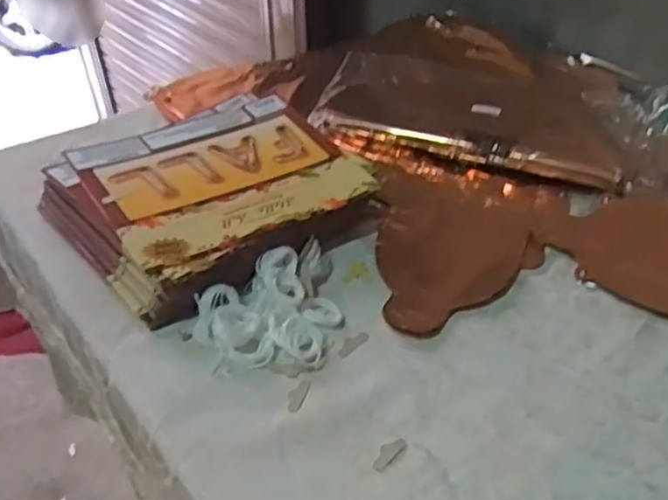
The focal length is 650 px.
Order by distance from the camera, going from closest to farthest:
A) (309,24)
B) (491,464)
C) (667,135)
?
1. (491,464)
2. (667,135)
3. (309,24)

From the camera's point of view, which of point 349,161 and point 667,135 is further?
point 667,135

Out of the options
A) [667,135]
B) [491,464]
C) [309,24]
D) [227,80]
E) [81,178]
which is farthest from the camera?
[309,24]

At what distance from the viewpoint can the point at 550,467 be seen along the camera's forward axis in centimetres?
38.5

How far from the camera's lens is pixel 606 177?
0.57 meters

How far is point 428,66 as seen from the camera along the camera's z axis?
72.8cm

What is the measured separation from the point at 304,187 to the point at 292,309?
0.10 m

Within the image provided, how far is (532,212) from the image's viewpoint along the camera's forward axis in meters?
0.57

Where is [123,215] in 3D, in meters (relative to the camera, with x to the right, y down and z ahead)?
(-0.146, -0.024, 0.465)

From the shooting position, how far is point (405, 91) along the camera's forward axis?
704 millimetres

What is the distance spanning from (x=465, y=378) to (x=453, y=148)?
10.39 inches

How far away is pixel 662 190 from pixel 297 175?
12.82 inches

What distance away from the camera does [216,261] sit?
44.2 cm

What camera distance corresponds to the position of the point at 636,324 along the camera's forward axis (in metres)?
0.48

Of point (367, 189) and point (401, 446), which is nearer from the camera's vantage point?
point (401, 446)

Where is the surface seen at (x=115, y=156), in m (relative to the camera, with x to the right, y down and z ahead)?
(-0.170, -0.073, 0.521)

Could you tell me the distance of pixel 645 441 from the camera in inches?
15.74

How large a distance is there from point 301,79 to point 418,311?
0.35m

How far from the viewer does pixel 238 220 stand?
47.3 centimetres

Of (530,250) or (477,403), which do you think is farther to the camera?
(530,250)

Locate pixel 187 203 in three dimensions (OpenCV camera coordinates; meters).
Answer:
(-0.106, -0.034, 0.485)

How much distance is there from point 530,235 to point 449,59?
28.7cm

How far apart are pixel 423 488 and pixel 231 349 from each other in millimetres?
151
